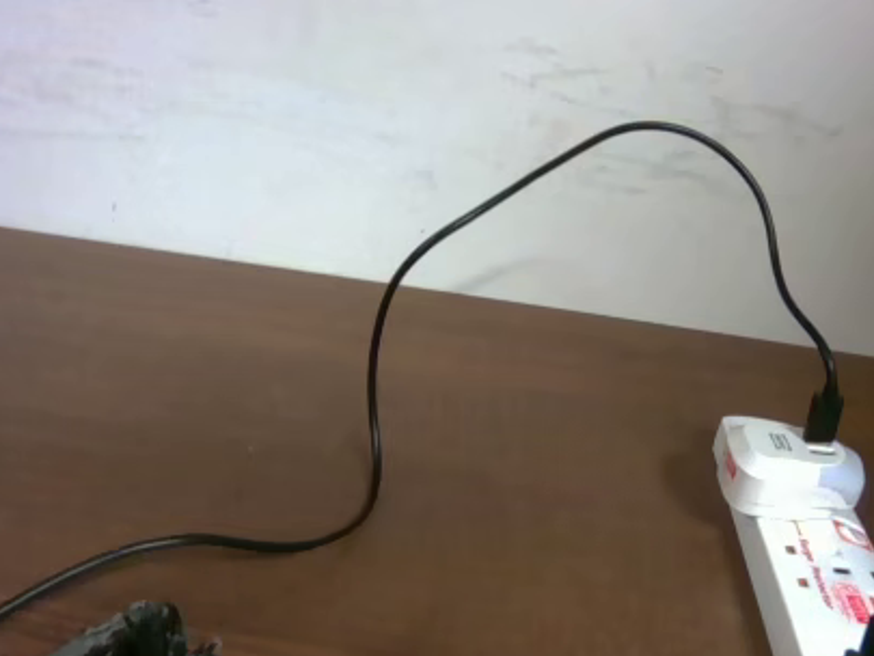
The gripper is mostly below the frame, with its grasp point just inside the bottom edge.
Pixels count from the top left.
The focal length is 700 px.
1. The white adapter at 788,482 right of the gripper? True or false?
true
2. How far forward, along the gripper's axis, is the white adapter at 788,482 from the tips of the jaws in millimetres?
234 mm
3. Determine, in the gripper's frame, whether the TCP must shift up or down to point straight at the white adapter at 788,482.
down
